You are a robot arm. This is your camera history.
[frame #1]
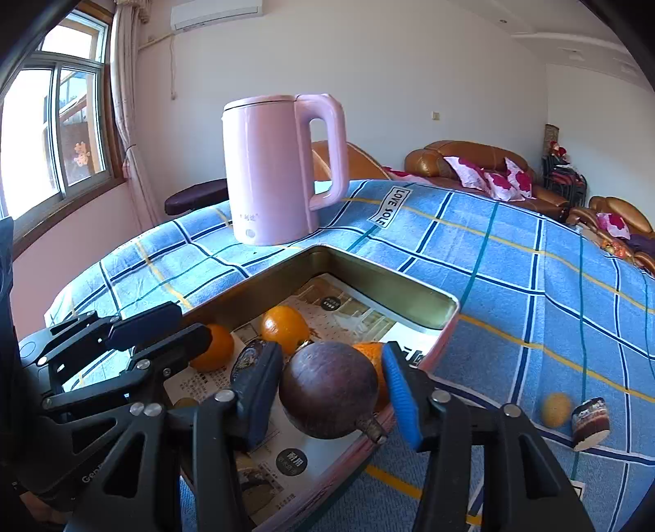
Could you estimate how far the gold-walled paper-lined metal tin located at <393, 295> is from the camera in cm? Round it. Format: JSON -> {"result_cm": 21}
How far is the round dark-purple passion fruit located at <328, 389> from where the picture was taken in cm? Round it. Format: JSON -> {"result_cm": 9}
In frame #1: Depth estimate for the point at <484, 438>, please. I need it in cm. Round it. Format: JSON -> {"result_cm": 6}
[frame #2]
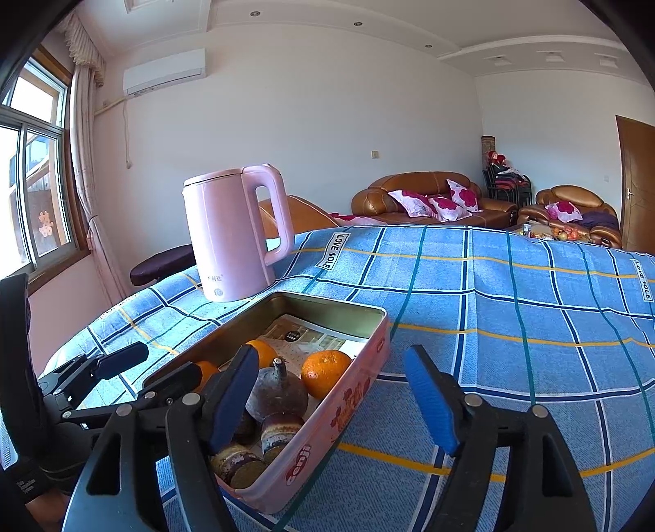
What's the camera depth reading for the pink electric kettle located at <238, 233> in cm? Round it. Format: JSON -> {"result_cm": 38}
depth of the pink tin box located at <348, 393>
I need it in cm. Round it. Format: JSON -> {"result_cm": 17}
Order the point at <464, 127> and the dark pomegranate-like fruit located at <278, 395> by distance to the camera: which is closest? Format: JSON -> {"result": "dark pomegranate-like fruit located at <278, 395>"}
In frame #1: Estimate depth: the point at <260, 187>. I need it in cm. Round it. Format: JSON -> {"result_cm": 32}
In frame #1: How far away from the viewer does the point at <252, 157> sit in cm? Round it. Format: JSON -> {"result_cm": 30}
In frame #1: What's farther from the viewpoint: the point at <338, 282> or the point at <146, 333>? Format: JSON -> {"result": "point at <338, 282>"}
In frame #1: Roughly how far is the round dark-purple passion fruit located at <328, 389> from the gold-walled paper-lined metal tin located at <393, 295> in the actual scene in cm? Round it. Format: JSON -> {"result_cm": 14}
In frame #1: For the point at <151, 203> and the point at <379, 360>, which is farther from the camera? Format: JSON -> {"result": "point at <151, 203>"}
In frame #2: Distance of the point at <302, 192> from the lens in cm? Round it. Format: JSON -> {"result_cm": 233}
